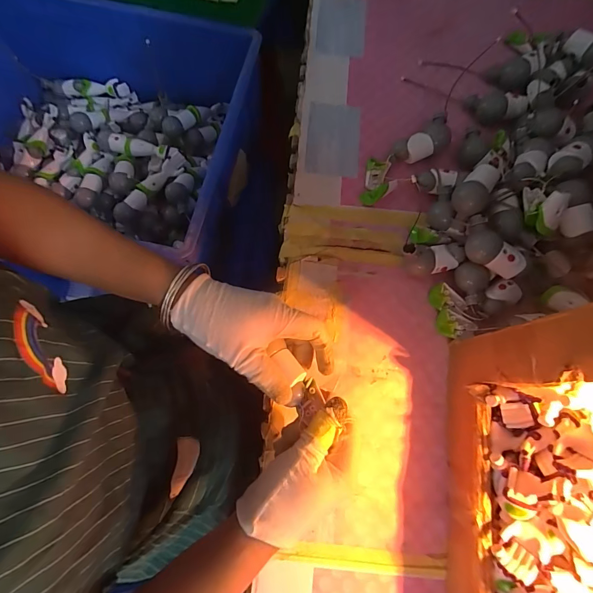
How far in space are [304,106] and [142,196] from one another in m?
0.293

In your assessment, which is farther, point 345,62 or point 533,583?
point 345,62

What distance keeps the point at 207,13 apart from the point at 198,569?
73.8 centimetres

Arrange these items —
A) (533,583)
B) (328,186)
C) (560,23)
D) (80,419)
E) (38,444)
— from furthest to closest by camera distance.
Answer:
(560,23) → (328,186) → (533,583) → (80,419) → (38,444)

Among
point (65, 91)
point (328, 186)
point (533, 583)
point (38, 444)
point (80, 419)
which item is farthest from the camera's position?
point (65, 91)

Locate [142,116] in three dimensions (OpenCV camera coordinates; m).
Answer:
(-0.306, -0.358, 0.689)

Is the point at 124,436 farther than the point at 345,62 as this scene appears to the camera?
No

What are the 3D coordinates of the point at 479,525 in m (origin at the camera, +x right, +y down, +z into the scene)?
(0.155, 0.194, 0.295)

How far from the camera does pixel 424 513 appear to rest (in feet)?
1.153

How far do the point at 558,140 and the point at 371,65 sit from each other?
26.0cm

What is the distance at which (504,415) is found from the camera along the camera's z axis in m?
0.313

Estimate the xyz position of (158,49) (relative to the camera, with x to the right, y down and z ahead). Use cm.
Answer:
(-24.3, -43.6, 61.3)

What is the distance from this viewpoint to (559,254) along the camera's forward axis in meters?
0.387

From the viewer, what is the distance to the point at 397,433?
0.370m

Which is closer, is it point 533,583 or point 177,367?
point 533,583

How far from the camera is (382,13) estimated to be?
512mm

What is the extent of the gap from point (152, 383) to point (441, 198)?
0.395 metres

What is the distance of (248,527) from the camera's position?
250 millimetres

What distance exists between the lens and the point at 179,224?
59.8 cm

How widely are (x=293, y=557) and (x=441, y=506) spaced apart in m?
0.157

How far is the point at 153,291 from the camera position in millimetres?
289

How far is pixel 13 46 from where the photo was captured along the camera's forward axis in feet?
2.112

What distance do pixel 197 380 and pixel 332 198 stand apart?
0.280 m
